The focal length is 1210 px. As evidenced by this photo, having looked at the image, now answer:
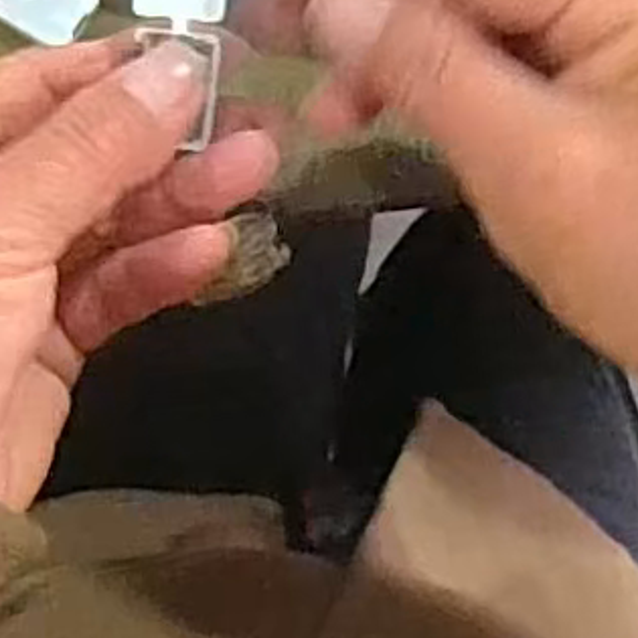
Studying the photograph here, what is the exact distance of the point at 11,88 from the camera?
0.257 m

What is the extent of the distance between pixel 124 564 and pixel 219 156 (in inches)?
5.96

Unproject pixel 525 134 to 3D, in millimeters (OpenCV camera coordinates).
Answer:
(39, -35, 230)

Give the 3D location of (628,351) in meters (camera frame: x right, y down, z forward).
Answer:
(0.063, 0.006, 0.246)

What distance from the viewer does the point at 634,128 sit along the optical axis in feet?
0.740

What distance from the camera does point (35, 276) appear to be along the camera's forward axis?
235 millimetres

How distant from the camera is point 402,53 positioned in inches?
9.41

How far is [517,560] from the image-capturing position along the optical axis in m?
0.440

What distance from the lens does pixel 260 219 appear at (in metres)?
0.307

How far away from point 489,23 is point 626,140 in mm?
36

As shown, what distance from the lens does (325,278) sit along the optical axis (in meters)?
0.535

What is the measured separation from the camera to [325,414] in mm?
541

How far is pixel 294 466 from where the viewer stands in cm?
48.5

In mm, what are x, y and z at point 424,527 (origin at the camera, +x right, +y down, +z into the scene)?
(35, 69, 405)

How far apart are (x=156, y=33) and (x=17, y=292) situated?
0.217 feet
